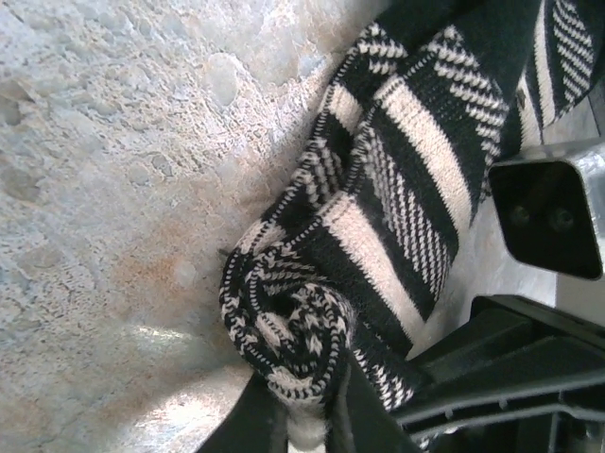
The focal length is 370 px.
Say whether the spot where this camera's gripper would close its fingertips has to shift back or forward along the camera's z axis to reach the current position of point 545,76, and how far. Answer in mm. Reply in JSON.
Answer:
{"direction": "forward", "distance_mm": 45}

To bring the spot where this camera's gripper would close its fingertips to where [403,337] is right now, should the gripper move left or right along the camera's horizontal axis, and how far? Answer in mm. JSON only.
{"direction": "right", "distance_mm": 29}

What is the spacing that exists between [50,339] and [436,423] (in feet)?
0.328

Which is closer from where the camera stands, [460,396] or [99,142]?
[99,142]

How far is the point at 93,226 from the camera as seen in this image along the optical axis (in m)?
0.070

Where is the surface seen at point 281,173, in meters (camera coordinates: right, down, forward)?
(-0.005, -0.014, 0.095)

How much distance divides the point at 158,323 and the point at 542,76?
157 millimetres

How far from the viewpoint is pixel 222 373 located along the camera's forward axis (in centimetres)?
9.5

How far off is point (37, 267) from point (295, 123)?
64 millimetres

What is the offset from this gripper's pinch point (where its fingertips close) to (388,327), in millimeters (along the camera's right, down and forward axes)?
(24, -4, 10)

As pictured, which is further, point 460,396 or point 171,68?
point 460,396

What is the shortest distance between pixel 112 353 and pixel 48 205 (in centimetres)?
3.3

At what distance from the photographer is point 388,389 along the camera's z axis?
0.331ft

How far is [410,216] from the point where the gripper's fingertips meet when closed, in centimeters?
4.6

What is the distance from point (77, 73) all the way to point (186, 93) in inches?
0.77

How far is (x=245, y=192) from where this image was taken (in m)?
0.089

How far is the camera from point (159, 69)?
0.236 ft

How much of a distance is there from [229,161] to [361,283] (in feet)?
0.147

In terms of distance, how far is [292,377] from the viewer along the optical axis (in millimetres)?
74

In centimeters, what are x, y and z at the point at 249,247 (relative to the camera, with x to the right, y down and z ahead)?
(-1.2, 0.5, 8.7)

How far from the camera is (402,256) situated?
0.102 m

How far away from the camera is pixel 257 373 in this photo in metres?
0.073

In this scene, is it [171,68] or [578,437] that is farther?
[578,437]

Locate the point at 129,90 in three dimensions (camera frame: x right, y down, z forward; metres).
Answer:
(-0.032, -0.026, 0.069)

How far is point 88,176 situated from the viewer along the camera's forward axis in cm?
6.8
